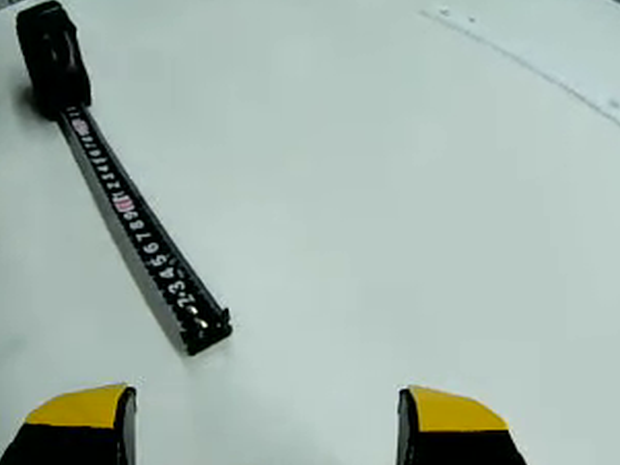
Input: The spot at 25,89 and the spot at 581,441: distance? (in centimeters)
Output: Just about 49.5cm.
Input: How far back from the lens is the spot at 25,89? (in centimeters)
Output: I'd say 32.7cm.
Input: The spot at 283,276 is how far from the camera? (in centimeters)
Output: Its depth is about 23.0cm.
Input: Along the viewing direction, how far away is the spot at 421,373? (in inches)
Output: Somewhere near 7.9in.
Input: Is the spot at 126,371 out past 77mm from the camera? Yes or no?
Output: yes
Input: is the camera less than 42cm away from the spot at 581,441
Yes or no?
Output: yes
